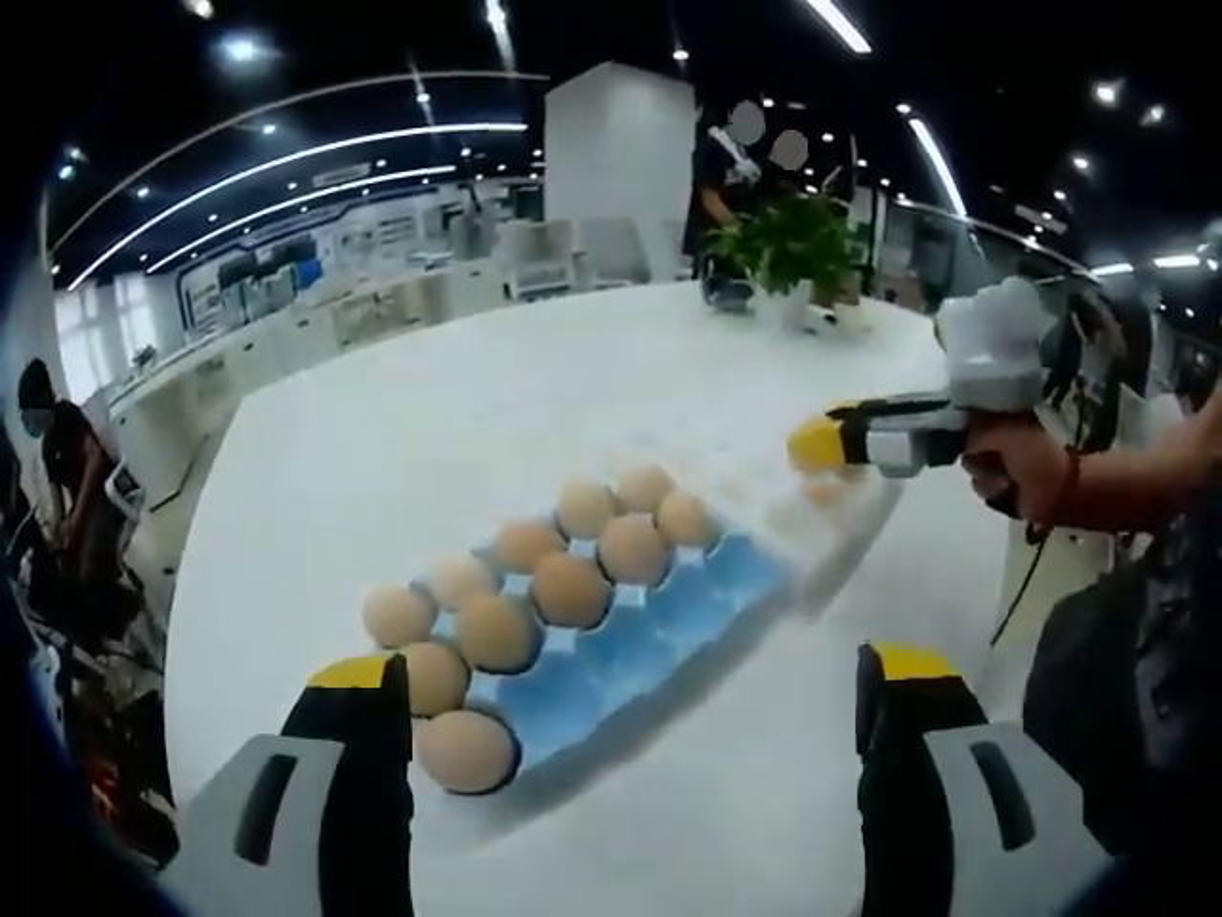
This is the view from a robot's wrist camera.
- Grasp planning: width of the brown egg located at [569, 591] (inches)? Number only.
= 1.7
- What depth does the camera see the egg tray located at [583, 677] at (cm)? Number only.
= 18.7
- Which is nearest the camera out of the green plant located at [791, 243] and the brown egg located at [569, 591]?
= brown egg
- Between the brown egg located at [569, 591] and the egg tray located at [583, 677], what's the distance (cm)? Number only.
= 4.8
